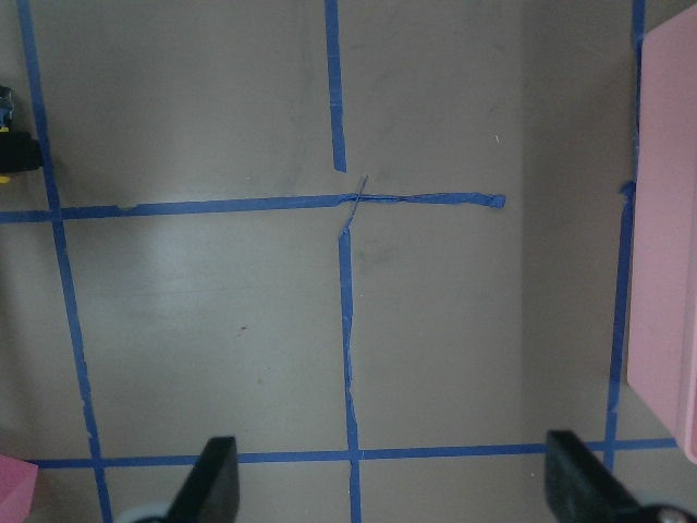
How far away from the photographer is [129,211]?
1.401 ft

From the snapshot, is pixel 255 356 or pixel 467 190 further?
pixel 255 356

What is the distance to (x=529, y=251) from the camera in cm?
42.7

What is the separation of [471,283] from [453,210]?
0.065m

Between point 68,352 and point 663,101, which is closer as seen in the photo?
point 663,101

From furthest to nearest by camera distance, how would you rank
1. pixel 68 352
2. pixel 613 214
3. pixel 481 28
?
pixel 68 352 → pixel 613 214 → pixel 481 28

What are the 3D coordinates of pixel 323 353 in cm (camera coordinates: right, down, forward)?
(-2.3, 8.1, 45.2)

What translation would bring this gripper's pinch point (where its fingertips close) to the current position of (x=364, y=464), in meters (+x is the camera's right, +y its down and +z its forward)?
(0.001, 0.131, 0.314)

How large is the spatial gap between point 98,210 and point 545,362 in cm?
40.8

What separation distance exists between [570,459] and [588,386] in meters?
0.364

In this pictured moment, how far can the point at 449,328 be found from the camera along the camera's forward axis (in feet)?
1.456

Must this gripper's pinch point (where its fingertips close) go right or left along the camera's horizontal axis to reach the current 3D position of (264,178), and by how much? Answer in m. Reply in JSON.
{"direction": "left", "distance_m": 0.083}

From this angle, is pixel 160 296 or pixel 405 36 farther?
pixel 160 296

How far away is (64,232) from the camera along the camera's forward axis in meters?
0.432

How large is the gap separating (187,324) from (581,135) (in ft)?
1.204

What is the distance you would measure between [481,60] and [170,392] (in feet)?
1.284

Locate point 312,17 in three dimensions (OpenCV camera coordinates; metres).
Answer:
(-0.029, -0.190, 0.391)

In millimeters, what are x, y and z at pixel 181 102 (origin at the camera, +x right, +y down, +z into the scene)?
(-136, -129, 407)

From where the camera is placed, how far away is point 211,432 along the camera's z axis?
471mm

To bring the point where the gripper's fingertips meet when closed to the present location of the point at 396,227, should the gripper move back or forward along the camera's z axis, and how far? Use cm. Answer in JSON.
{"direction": "forward", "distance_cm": 26.5}

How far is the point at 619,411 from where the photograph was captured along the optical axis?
1.496 feet

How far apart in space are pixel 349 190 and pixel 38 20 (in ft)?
0.912

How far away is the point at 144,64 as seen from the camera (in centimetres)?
40.1

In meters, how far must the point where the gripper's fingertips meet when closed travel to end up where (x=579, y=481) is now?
0.058

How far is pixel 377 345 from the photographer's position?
449 mm

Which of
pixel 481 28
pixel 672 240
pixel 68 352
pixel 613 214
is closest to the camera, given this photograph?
pixel 672 240

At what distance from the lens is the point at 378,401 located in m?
0.461
